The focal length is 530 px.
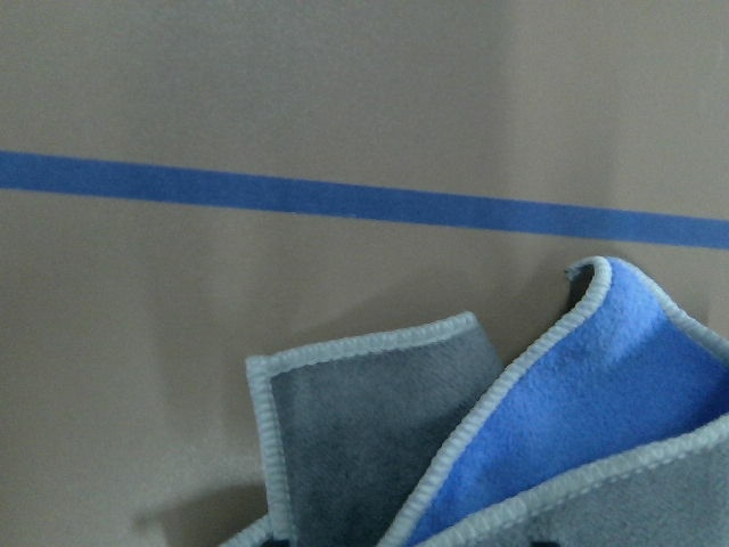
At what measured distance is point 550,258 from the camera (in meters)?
0.176

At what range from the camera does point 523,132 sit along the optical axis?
0.168 metres

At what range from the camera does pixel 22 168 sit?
5.64 inches

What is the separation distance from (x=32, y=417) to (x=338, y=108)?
127mm

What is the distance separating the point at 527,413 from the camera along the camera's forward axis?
0.164 m

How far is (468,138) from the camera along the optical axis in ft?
0.541

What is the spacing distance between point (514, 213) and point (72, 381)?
14.4 cm

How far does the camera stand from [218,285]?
15.7 cm

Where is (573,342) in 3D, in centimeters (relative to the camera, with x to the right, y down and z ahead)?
(6.6, 2.3, 16.8)

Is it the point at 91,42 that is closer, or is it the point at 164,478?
the point at 91,42

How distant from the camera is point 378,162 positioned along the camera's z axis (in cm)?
16.1

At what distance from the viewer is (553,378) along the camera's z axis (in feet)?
0.550

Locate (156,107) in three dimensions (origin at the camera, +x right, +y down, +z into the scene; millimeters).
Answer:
(-59, -46, 147)

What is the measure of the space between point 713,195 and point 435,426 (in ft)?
0.414

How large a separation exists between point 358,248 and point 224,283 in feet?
0.136
